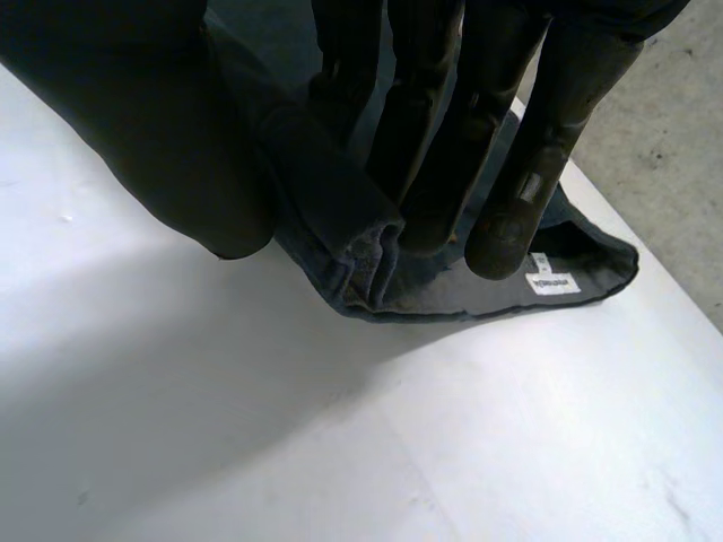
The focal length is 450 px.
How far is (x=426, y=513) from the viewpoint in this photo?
0.543 feet

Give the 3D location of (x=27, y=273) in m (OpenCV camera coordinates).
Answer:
(-0.100, 0.002, 0.134)

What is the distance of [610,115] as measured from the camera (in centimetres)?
57.3

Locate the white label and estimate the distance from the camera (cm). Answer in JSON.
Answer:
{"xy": [552, 282], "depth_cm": 32.2}

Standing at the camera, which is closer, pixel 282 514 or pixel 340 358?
pixel 282 514

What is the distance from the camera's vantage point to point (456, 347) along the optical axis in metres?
0.230

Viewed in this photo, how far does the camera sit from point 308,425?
15.9 cm

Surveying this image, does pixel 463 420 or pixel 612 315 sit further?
pixel 612 315

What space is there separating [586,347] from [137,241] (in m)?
0.289

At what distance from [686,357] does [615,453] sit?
22.6 cm

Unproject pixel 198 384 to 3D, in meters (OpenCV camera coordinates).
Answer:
(-0.052, 0.038, 0.145)

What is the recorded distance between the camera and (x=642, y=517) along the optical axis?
9.28 inches

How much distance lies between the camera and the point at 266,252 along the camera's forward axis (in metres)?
0.191

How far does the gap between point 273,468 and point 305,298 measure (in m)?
0.070

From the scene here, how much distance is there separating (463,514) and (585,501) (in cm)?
8.5

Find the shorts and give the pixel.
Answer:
[349, 213]

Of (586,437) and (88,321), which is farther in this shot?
(586,437)

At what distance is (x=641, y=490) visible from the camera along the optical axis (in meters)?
0.249

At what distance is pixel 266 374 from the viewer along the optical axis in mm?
161
